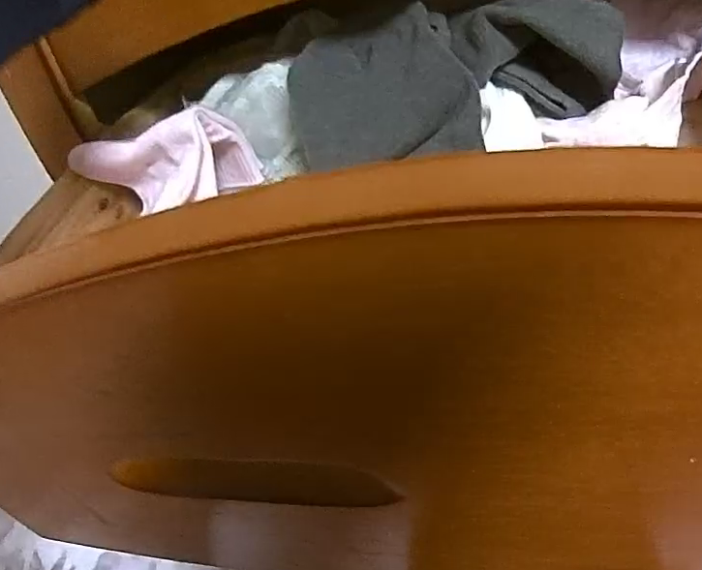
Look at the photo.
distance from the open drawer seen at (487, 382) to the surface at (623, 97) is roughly 7 inches
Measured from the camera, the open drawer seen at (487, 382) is 4 inches away.
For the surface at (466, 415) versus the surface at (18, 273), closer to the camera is the surface at (466, 415).
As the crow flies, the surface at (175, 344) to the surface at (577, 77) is 8 inches.
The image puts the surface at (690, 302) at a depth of 3 inches.
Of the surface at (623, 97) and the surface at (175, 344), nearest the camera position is the surface at (175, 344).
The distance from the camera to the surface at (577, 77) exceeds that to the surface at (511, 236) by 6 inches.
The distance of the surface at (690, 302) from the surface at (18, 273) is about 5 inches.
